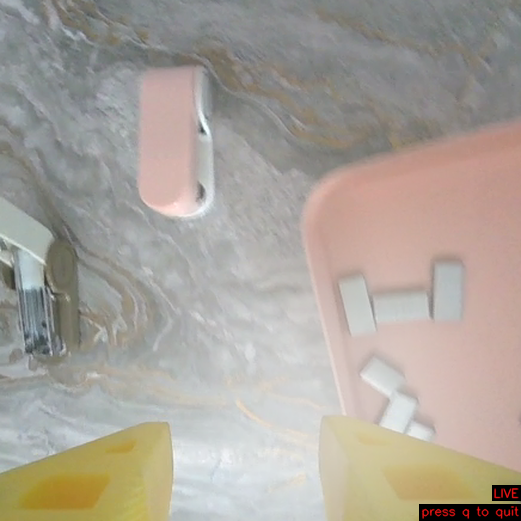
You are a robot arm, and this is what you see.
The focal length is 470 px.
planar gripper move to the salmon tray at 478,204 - Right by 0.11 metres, up by 0.01 metres.
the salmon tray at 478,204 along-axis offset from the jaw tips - 0.13 metres.
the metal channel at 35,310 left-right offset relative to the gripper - Left by 0.10 metres.
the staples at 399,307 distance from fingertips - 0.14 metres.
